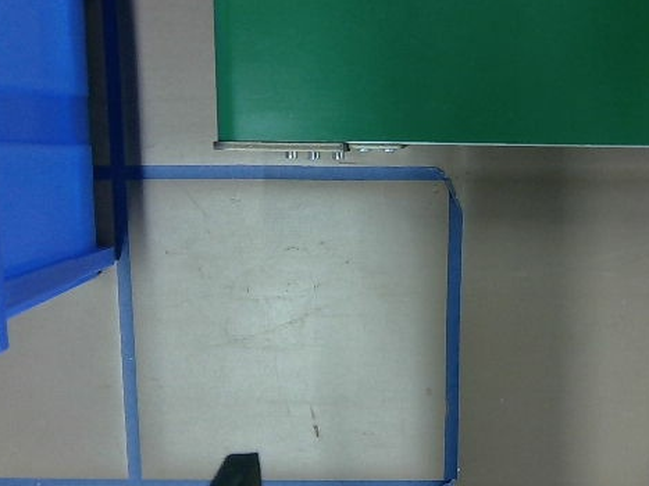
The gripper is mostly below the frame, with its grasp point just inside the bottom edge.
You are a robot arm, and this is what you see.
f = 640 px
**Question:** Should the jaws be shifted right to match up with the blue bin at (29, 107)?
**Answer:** no

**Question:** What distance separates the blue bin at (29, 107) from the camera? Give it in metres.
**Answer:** Roughly 0.373 m.

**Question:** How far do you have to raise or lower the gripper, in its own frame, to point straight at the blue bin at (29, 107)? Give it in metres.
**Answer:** About 0.106 m up.

